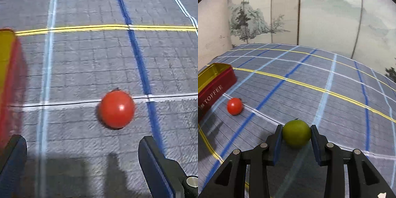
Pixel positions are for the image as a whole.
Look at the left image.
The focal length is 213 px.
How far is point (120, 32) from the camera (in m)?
0.265
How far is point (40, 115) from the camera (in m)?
0.197
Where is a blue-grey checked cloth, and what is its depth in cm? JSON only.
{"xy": [150, 56], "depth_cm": 23.9}
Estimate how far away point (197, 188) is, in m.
0.066
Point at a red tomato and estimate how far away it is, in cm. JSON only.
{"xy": [116, 109], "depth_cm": 17.3}
